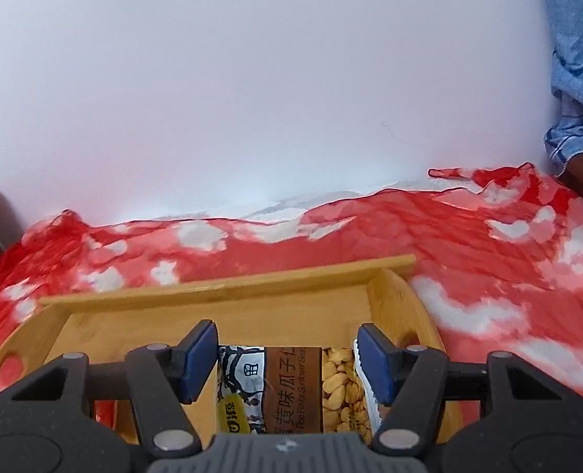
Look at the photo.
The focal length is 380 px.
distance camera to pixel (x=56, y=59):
45 centimetres
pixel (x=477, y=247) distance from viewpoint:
35 centimetres
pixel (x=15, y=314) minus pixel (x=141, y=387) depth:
32 centimetres
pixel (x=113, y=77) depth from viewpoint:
47 centimetres
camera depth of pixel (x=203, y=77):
47 centimetres
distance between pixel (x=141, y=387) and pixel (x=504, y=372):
8 centimetres
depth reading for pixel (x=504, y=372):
8 centimetres
